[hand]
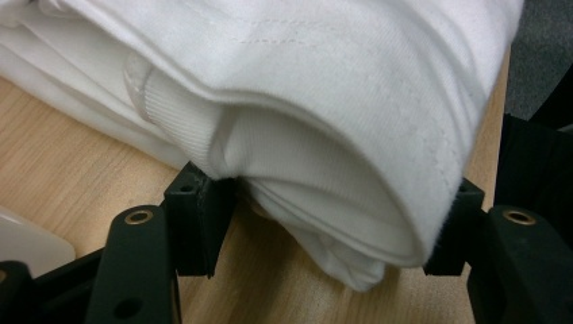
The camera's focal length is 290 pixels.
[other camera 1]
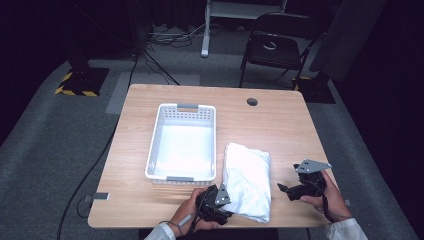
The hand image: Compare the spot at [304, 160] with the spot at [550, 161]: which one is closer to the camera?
the spot at [304, 160]

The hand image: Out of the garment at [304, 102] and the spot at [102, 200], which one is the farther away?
the spot at [102, 200]

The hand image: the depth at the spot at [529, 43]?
102.4 centimetres

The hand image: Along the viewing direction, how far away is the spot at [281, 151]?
6.8 centimetres

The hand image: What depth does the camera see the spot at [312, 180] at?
6.7 centimetres

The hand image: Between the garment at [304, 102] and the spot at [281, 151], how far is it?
1.7 centimetres

